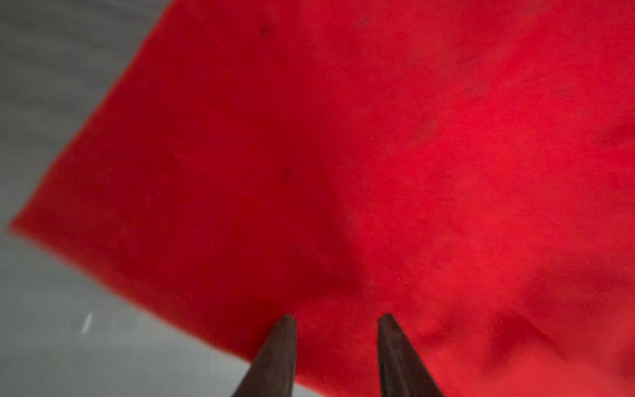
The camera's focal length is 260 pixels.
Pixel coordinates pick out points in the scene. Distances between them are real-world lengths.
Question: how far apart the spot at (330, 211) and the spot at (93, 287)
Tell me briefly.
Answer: About 9.4 cm.

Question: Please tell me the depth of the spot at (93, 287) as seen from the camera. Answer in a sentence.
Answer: It's roughly 10.4 cm from the lens.

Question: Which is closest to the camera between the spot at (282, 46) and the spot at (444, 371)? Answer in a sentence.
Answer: It looks like the spot at (282, 46) is nearer.

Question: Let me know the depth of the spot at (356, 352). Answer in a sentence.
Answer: I'd say 11.5 cm.

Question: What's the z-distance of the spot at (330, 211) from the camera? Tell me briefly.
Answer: Looks like 11.1 cm.

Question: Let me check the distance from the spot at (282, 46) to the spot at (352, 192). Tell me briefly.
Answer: About 6.1 cm apart.

